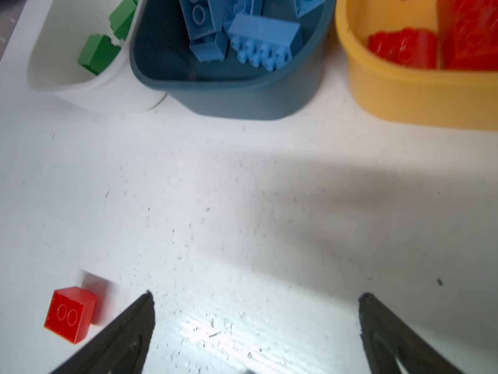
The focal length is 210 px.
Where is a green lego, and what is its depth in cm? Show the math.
Pixel: (99, 51)
Edges: (87, 69), (108, 37)
Size in the image = √((108 − 87)² + (69 − 37)²) = 38 px
True size ≈ 4.6 cm
Depth = focal length × true size / size in the image = 210 × 4.6 / 38 = 25.4 cm
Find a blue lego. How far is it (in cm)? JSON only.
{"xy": [267, 42], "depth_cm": 17.1}
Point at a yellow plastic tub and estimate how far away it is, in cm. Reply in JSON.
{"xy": [402, 92], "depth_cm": 11.3}
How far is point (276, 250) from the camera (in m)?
0.167
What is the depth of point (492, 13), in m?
0.131
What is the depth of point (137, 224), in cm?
21.9
